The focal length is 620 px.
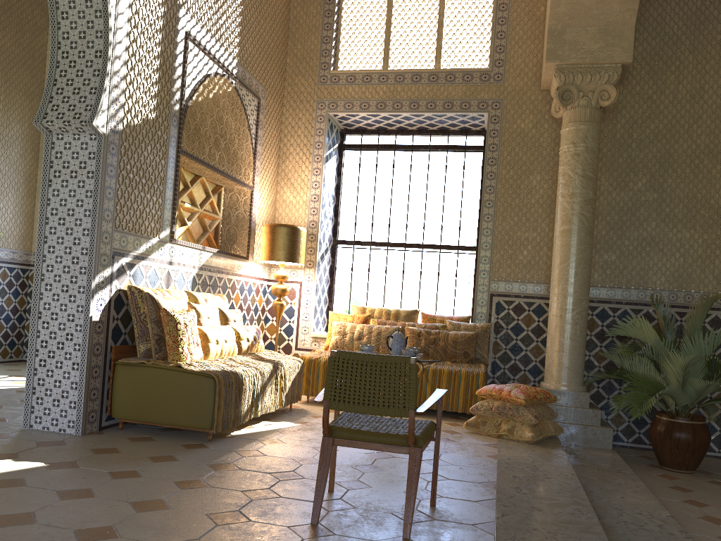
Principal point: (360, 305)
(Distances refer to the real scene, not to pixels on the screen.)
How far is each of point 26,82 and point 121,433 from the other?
868cm

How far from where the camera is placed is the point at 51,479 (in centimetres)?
487

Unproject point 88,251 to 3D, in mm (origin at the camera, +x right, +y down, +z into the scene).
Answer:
(-2789, -548, 6388)

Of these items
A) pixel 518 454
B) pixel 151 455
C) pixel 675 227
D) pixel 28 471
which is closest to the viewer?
pixel 28 471

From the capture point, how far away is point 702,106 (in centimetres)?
976

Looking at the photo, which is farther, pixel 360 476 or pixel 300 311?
pixel 300 311

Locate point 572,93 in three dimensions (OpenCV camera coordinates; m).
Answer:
(3.16, -3.16, 9.29)

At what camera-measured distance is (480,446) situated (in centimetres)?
732

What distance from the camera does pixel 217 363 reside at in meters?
7.26

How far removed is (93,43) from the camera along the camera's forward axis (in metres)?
6.43

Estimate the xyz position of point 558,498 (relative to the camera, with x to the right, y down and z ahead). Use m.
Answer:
(1.71, 1.67, 5.40)

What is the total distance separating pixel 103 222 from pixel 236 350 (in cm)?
241

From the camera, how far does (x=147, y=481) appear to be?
16.4ft

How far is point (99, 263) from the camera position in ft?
21.4

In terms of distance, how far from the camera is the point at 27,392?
6.51 metres

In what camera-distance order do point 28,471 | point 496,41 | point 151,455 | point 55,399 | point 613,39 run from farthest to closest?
point 496,41 > point 613,39 > point 55,399 > point 151,455 > point 28,471

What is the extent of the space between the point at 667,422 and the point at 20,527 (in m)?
7.73

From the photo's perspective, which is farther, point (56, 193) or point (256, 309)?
point (256, 309)

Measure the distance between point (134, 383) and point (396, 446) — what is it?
3.51m

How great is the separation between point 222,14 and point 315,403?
5.84 meters

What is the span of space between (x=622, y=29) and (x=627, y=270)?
11.8ft

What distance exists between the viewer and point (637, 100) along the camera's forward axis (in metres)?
9.98

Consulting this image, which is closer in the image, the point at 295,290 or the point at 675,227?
the point at 675,227
